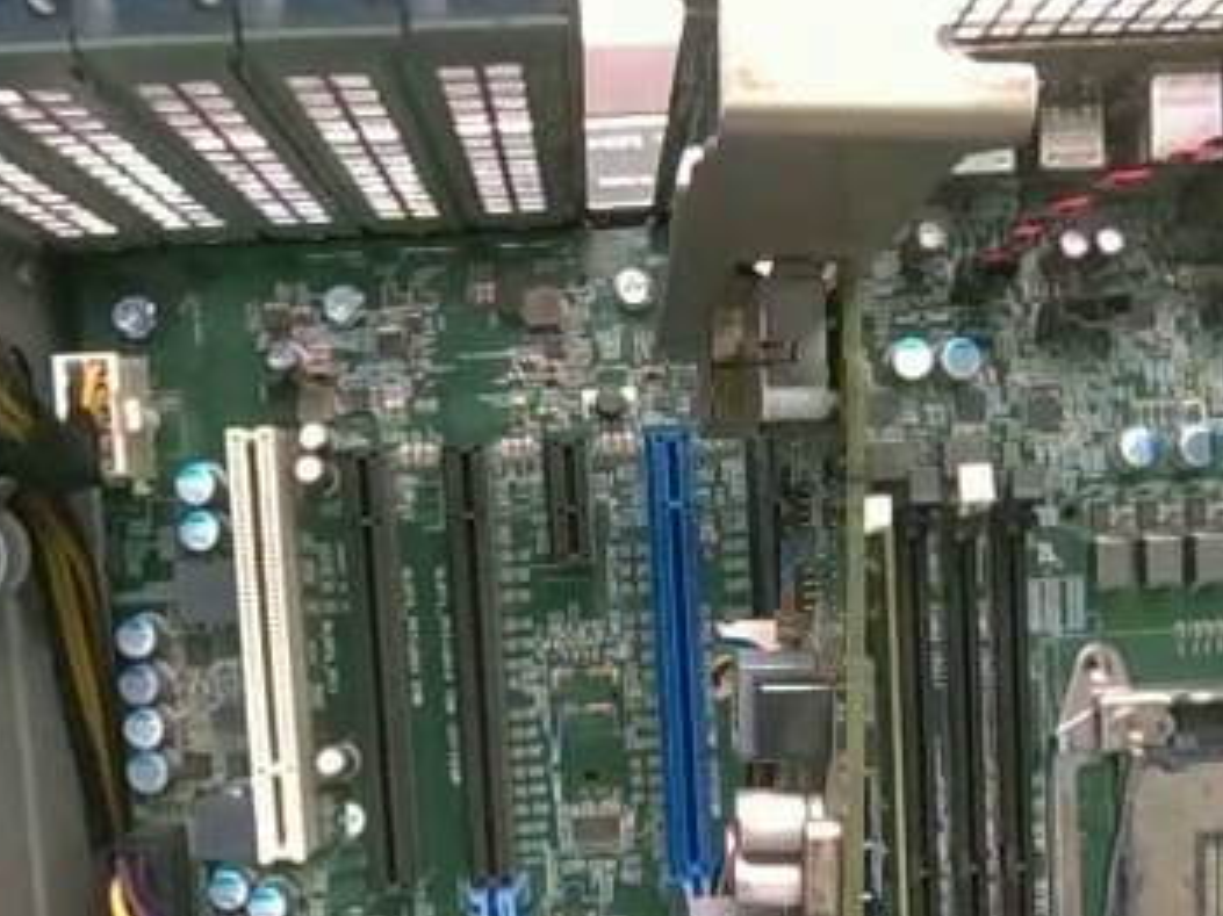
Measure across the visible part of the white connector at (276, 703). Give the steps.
Actual size ≈ 8.4 cm
Opposite edges: (259, 431), (286, 862)
Apparent size = √((286 − 259)² + (862 − 431)²) = 432 px
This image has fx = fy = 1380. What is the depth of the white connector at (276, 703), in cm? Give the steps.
Depth = focal length × actual size / apparent size = 1380 × 8.4 / 432 = 26.8 cm
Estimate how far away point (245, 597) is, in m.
0.267
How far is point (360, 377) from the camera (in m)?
0.279
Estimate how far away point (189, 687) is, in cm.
28.1
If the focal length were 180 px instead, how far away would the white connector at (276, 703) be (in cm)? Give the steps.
Depth = focal length × actual size / apparent size = 180 × 8.4 / 432 = 3.5 cm
